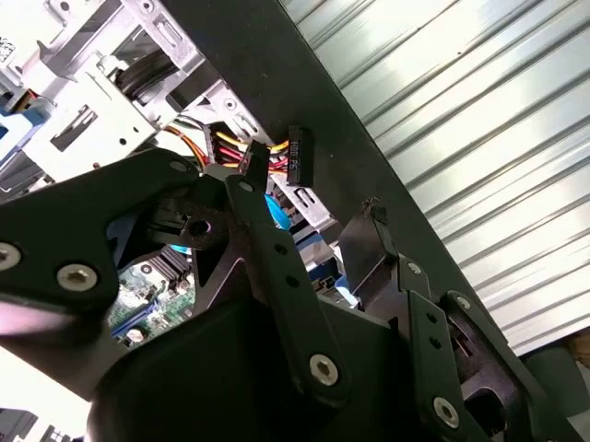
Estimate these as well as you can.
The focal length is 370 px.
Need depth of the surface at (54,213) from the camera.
0.071 meters
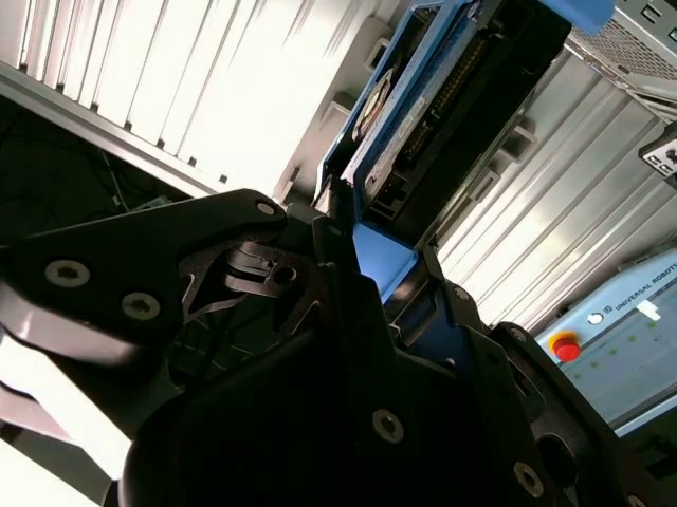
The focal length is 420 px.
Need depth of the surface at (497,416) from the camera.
0.079 meters
